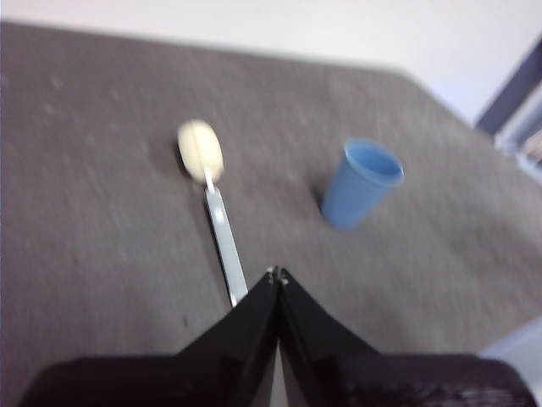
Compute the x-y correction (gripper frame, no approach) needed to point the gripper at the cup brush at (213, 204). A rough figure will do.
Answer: 3 in left and 4 in down
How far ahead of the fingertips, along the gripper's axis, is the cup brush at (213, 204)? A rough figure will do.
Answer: 13 in
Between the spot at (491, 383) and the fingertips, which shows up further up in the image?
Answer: the fingertips
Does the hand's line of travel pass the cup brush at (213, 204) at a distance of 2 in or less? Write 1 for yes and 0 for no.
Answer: 0
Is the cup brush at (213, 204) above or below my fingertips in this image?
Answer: above
